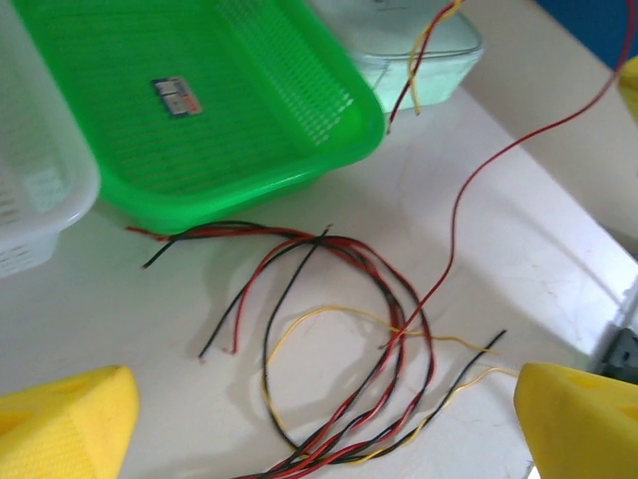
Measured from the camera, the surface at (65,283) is 11.5 inches away.
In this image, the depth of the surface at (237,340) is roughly 12.3 inches.
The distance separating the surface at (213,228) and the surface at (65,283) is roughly 4.8 inches.
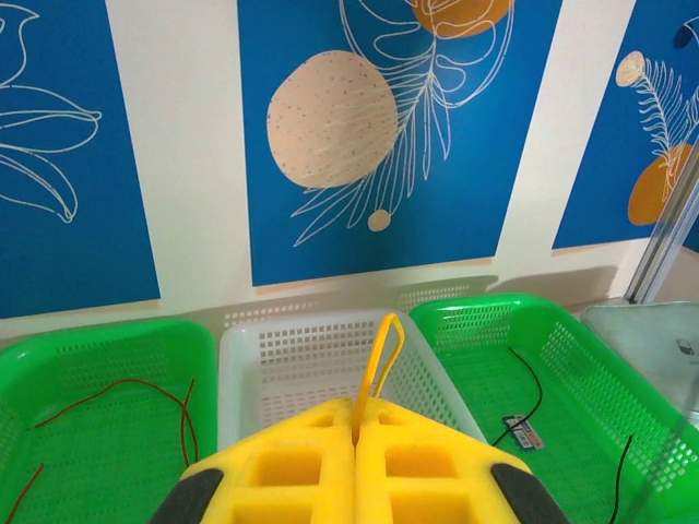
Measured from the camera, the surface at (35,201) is 18.6 inches away.
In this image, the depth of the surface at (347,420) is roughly 3.1 inches.
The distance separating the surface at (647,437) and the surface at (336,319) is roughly 16.3 inches.
